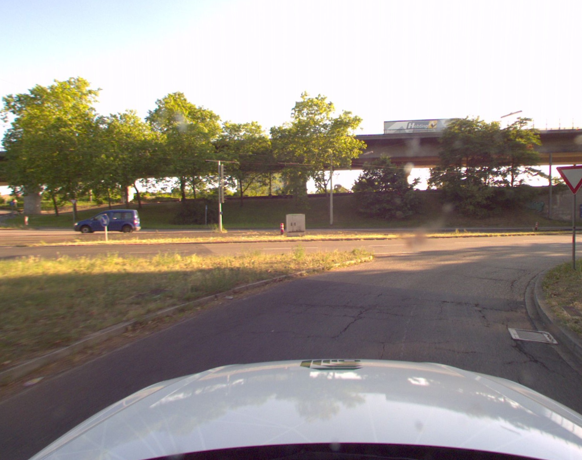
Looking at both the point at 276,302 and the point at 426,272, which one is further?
the point at 426,272

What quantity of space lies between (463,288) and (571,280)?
2.30m

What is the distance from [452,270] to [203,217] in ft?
131

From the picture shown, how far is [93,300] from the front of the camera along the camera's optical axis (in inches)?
250

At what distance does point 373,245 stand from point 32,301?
16.0m

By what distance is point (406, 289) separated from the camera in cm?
789

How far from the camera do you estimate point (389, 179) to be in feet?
162

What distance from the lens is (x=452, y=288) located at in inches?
316

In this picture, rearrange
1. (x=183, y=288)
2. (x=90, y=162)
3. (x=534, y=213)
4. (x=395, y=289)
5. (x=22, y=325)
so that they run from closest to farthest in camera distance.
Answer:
(x=22, y=325) → (x=183, y=288) → (x=395, y=289) → (x=90, y=162) → (x=534, y=213)

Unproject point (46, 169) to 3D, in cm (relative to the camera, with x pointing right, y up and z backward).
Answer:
(-2708, 670, -4395)

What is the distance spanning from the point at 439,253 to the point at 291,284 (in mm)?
9568

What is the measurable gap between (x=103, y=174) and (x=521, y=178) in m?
56.3

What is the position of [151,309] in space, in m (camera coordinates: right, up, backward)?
(-2.09, -1.19, -5.87)

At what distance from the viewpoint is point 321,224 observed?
49.1 m

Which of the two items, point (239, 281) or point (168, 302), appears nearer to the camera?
point (168, 302)

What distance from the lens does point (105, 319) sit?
5.38 m

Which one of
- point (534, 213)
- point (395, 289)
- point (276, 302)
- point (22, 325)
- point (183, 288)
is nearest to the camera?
point (22, 325)

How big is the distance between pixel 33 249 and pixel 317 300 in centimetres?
1514

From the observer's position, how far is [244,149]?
184ft

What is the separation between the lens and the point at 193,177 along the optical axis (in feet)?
181

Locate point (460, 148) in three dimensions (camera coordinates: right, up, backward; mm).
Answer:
(24222, 11405, -49685)

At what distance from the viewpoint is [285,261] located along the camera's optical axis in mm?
11795

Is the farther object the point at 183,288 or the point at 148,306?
the point at 183,288
